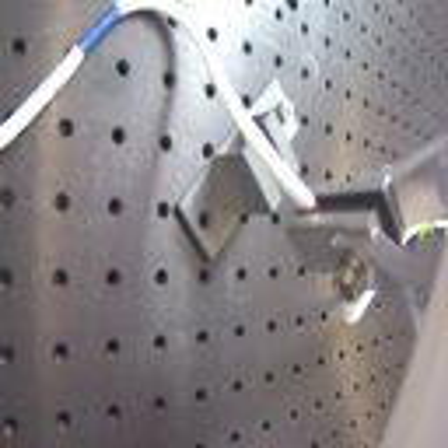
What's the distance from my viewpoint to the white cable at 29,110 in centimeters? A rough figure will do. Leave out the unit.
13
